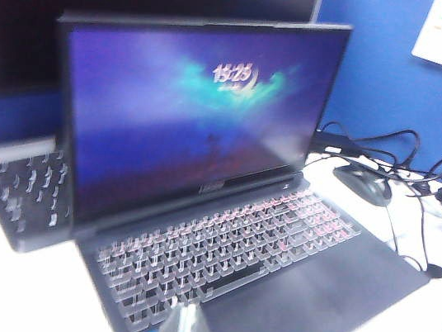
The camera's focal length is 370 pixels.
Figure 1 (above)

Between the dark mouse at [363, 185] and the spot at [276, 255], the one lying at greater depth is the dark mouse at [363, 185].
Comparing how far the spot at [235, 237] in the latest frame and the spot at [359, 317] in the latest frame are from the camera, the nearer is the spot at [359, 317] in the latest frame.
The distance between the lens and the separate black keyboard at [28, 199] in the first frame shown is 45 centimetres.
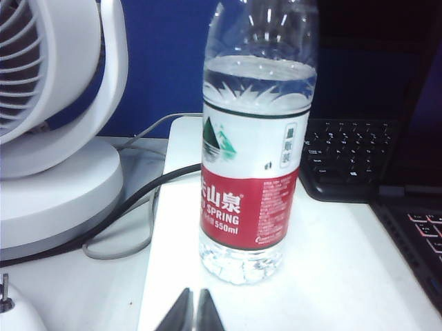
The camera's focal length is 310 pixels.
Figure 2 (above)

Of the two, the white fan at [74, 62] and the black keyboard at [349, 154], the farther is the black keyboard.
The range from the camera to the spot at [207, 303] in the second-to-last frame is 38 centimetres.
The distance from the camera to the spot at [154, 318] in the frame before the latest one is 36 centimetres.
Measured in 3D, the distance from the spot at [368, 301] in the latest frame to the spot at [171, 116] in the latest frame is 40 centimetres.
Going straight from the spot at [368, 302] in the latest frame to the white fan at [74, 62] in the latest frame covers 29 centimetres.
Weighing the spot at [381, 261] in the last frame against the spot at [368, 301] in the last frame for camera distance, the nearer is the spot at [368, 301] in the last frame.
